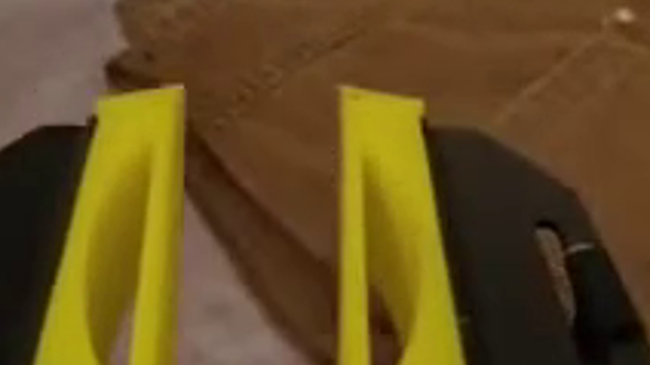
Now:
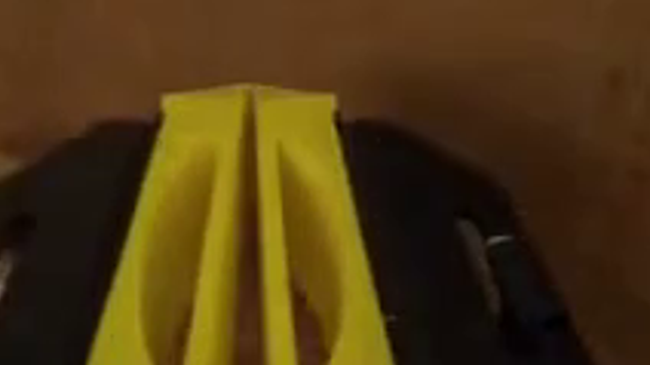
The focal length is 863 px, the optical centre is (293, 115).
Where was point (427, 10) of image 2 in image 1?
out of view
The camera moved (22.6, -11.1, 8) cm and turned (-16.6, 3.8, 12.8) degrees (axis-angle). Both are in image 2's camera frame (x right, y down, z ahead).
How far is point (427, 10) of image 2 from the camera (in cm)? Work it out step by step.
In image 1: out of view, so can't triangulate
Depth ≈ 35.7 cm
